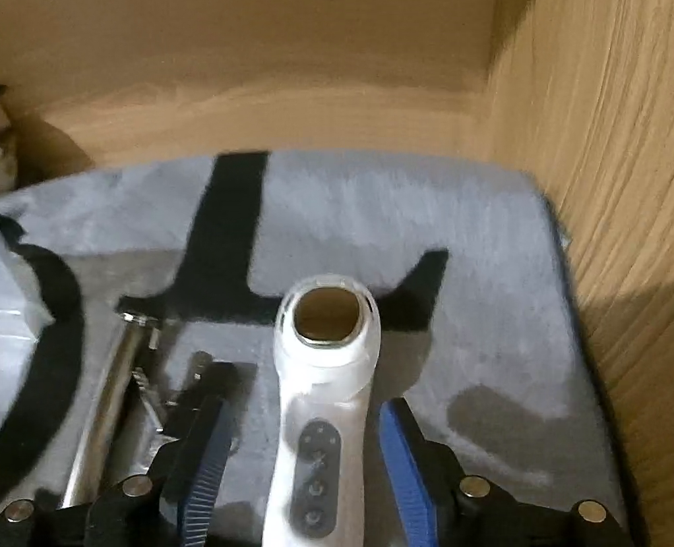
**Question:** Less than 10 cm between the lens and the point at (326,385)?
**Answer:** No.

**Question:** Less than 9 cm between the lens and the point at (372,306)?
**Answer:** No.

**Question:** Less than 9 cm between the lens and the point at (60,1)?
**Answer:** No.

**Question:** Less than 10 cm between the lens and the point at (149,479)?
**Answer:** Yes.

